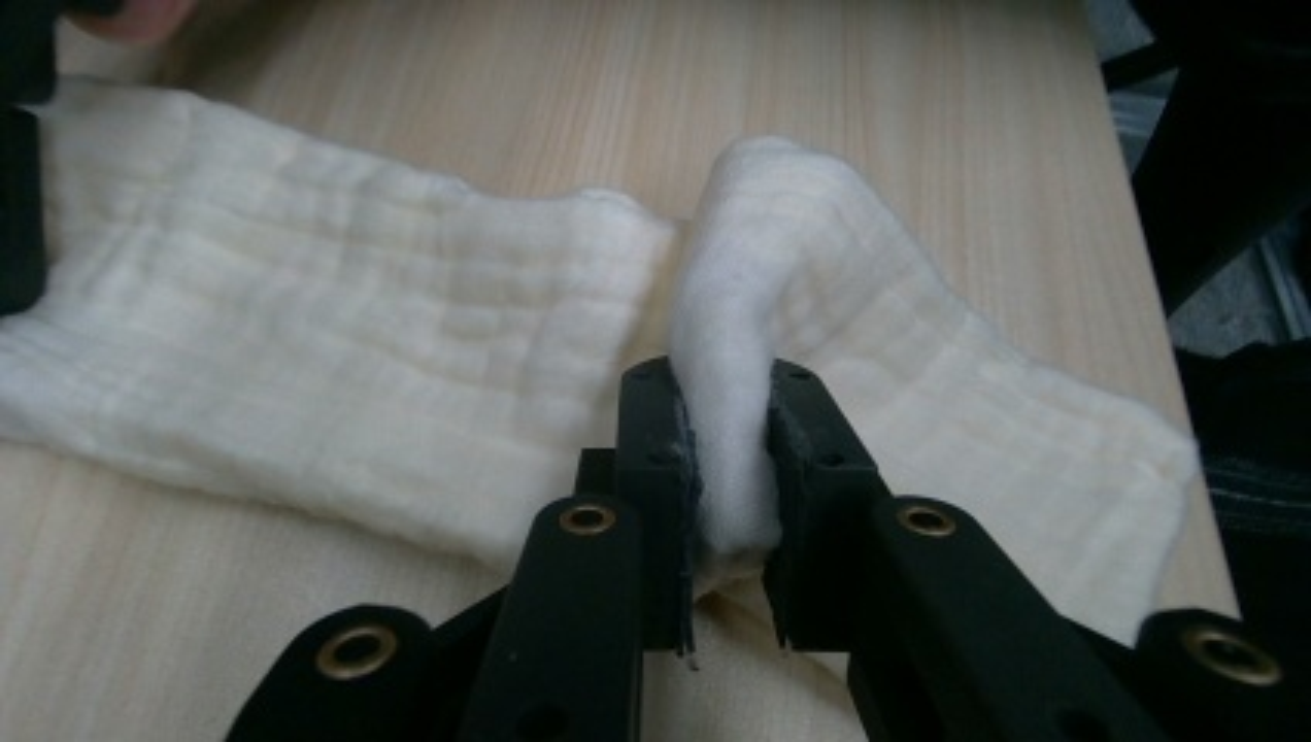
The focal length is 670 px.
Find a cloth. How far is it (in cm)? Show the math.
Pixel: (329, 335)
Edges: (52, 290), (1152, 412)
Size in the image = √((1152 − 52)² + (412 − 290)²) = 1107 px
True size ≈ 19.1 cm
Depth = focal length × true size / size in the image = 670 × 19.1 / 1107 = 11.6 cm
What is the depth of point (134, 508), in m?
0.12
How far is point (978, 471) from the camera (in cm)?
11.0
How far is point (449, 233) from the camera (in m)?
0.12
